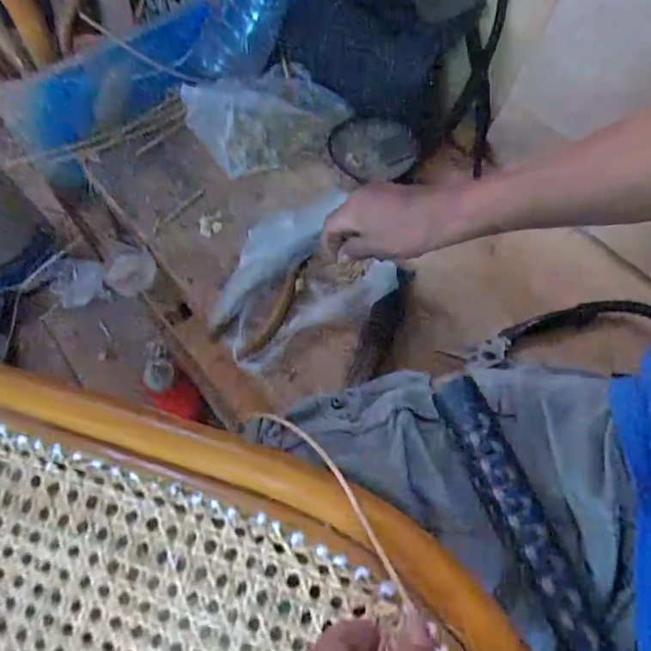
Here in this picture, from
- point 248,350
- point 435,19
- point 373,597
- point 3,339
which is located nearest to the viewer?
point 373,597

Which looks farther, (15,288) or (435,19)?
(15,288)

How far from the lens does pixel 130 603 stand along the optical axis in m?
0.29

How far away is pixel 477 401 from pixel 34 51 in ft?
2.33

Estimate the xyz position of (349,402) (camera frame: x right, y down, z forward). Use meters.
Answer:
(0.018, 0.060, 0.391)

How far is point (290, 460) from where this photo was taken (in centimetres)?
30.2

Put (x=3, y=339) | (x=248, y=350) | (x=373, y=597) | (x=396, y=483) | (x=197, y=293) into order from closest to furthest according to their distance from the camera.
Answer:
1. (x=373, y=597)
2. (x=396, y=483)
3. (x=248, y=350)
4. (x=197, y=293)
5. (x=3, y=339)

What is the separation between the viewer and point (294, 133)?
1.886 ft

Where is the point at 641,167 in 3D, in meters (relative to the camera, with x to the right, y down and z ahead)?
(0.208, -0.104, 0.330)

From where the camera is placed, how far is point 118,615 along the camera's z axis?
0.943 ft

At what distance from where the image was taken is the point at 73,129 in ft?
1.83

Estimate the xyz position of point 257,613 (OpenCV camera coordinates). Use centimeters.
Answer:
(-3.8, 15.9, 27.6)

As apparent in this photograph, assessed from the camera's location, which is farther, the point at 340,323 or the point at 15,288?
the point at 15,288

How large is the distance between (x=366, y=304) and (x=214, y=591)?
28.7cm

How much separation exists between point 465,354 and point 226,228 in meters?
0.27

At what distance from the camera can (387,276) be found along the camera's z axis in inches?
19.48

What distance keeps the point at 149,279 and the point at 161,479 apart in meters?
0.31

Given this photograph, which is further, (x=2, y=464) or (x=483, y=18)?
(x=483, y=18)

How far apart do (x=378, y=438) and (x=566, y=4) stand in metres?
0.51

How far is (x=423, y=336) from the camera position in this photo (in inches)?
19.04

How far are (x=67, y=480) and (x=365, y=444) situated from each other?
18.4cm

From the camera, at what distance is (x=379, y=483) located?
0.971ft

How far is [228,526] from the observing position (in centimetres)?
28.9
